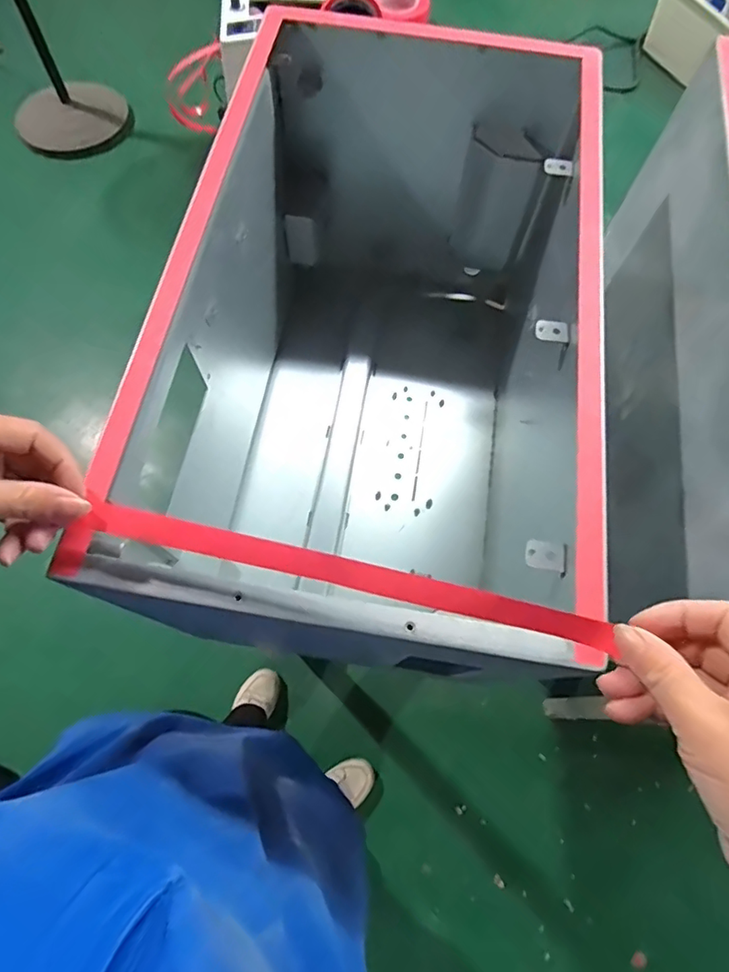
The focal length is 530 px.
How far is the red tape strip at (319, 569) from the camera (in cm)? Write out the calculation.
Edges: (91, 512), (613, 639)
True size ~ 27.2 cm
Size in pixels = sqrt((613 - 91)**2 + (639 - 512)**2) = 537 px
Depth = focal length * true size / size in pixels = 530 * 27.2 / 537 = 26.8 cm
